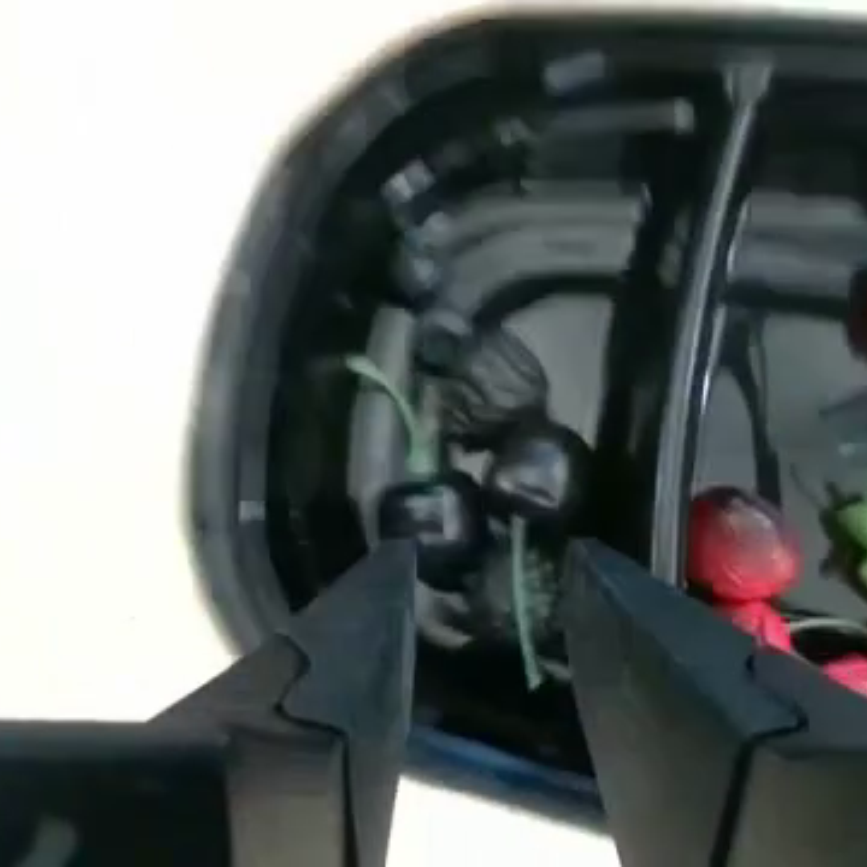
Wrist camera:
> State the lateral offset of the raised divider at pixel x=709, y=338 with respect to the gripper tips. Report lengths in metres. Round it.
right by 0.04 m
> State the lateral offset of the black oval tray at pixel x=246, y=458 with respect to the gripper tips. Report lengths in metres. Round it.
left by 0.04 m
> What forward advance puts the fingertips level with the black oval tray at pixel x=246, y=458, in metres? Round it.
0.04 m
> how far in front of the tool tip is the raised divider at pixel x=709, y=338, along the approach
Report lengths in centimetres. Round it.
4 cm
